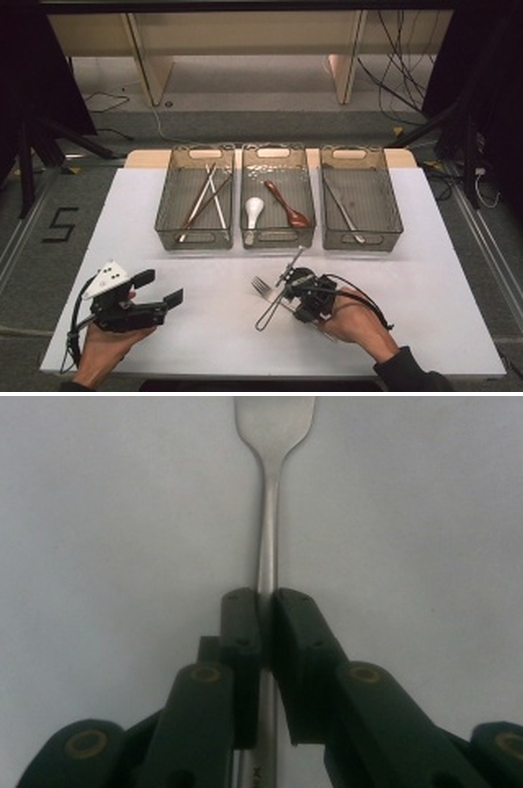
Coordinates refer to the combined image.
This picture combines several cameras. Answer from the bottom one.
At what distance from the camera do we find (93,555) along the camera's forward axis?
0.106 m

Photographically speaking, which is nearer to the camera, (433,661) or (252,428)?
(252,428)

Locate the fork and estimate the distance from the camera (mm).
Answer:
[267,550], 106 mm

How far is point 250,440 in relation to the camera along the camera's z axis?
0.327 ft

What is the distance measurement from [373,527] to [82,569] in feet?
0.298

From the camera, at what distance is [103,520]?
10.5cm

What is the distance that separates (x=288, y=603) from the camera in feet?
0.283

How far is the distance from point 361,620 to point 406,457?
0.051 m

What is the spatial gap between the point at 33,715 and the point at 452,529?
144 millimetres

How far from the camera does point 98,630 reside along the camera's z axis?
0.107 m

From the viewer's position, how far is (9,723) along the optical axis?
0.107 metres

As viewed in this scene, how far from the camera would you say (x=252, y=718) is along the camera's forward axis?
7.4 cm

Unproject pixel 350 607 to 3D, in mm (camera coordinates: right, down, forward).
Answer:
(27, 5, 113)

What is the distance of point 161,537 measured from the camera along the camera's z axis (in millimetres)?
107

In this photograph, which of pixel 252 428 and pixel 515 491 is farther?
pixel 515 491

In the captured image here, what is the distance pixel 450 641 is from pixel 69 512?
4.94 inches

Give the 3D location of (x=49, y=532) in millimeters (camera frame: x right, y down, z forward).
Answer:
(-66, -19, 104)
